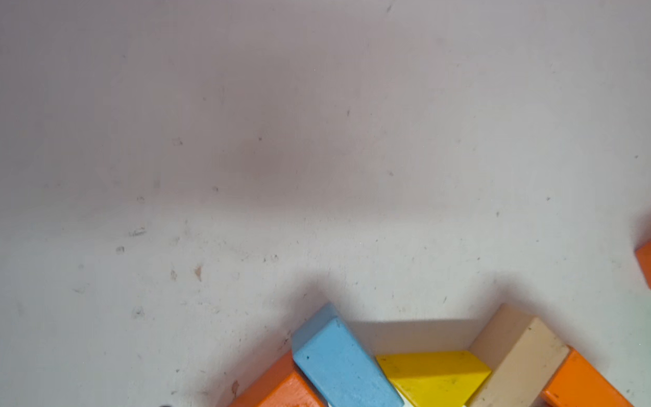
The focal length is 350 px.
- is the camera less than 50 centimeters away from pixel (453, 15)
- yes
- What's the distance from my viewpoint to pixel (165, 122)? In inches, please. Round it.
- roughly 7 inches
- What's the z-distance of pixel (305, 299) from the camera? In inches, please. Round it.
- roughly 8 inches
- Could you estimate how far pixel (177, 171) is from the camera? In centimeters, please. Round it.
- roughly 19 centimeters
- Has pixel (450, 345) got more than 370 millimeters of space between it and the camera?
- no
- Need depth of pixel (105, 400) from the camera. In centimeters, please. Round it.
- roughly 18 centimeters
